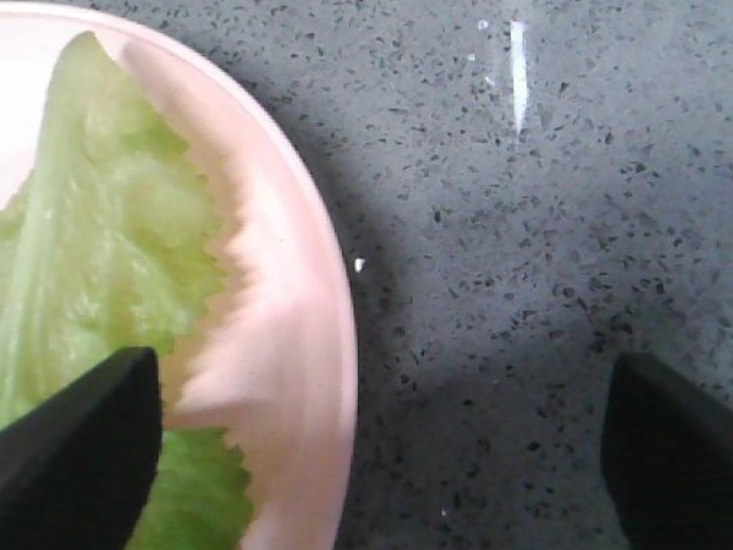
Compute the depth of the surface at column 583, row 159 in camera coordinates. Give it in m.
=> Depth: 0.181 metres.
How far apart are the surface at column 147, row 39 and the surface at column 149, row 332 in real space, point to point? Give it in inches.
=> Roughly 2.9 inches.
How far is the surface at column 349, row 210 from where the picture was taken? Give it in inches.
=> Somewhere near 7.3 inches.
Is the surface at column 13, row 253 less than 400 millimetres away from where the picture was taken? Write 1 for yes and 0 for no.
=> 1
